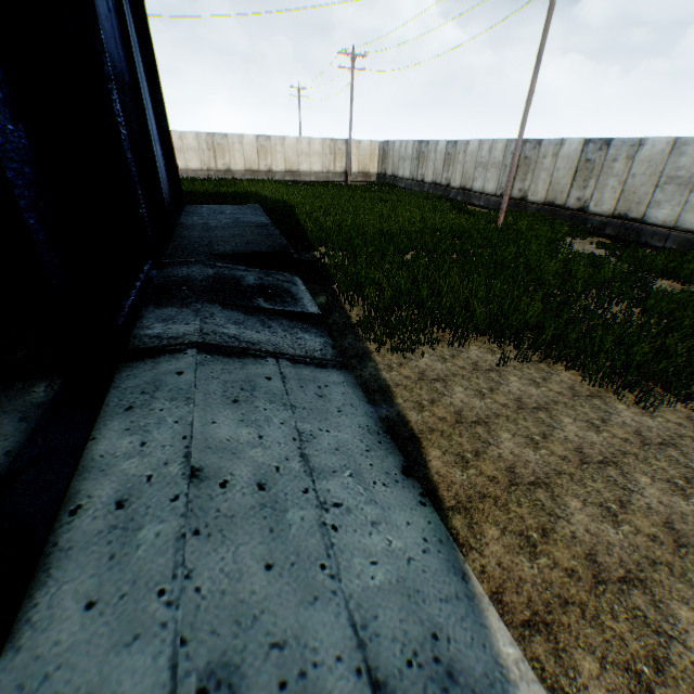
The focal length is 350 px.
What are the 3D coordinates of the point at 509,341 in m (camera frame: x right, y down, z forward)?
(2.94, -0.11, 6.29)

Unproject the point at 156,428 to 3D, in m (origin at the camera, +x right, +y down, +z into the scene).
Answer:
(-1.80, 0.77, 3.28)

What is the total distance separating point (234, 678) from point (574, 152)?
2084cm

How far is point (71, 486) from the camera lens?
8.87 ft

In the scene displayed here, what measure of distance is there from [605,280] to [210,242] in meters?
10.0

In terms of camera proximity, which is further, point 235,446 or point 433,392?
point 433,392

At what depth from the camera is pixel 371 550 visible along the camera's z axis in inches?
109

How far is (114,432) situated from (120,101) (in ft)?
26.2

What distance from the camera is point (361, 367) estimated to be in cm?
558

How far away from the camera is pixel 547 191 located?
1750 cm

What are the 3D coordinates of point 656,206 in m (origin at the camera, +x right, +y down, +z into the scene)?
(11.77, -5.34, 13.20)

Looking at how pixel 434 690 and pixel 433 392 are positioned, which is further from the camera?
pixel 433 392

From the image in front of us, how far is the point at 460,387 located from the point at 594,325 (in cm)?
348

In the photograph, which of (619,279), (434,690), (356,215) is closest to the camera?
(434,690)

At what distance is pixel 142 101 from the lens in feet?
30.1

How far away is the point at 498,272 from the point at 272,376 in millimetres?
7496

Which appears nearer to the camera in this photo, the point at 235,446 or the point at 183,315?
the point at 235,446

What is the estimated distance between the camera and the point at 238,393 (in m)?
4.01

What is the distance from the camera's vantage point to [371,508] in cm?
316

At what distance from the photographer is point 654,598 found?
2783 millimetres

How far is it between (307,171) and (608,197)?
26170 millimetres

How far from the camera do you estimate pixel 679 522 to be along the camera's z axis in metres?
3.38

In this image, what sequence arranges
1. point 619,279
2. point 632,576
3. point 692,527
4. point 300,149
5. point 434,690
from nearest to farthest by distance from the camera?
point 434,690
point 632,576
point 692,527
point 619,279
point 300,149
